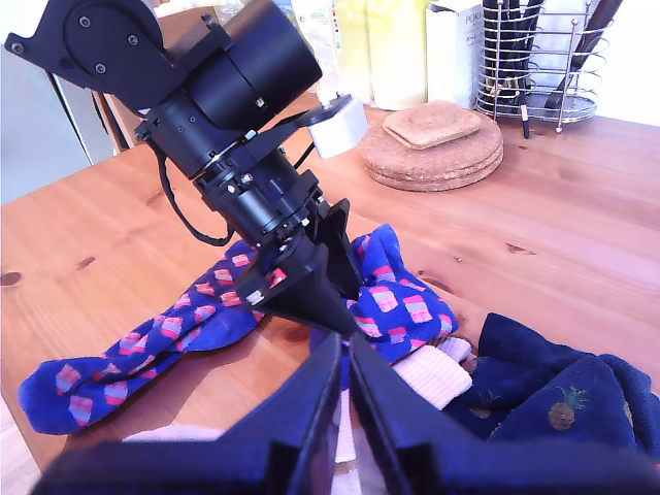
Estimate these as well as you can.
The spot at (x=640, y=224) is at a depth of 461 millimeters.
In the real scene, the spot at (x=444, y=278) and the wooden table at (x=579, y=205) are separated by 184 millimeters, point to point.
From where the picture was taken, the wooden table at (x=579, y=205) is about 497 millimeters away.
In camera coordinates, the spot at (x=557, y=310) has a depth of 387 millimeters.
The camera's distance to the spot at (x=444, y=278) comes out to 433 millimeters.
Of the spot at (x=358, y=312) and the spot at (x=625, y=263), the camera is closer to the spot at (x=358, y=312).
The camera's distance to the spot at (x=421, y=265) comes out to 454 millimeters.
